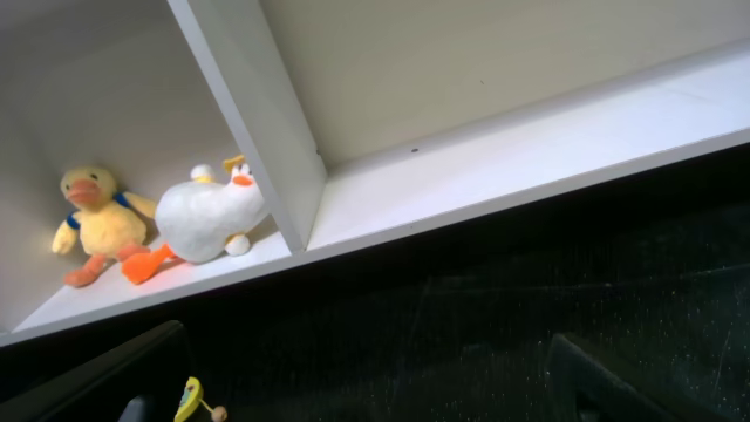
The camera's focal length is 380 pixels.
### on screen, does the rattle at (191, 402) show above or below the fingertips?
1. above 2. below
2. below

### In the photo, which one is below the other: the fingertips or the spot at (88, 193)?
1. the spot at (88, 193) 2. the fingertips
2. the fingertips

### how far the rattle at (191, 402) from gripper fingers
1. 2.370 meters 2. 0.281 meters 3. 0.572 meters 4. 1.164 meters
2. 0.281 meters

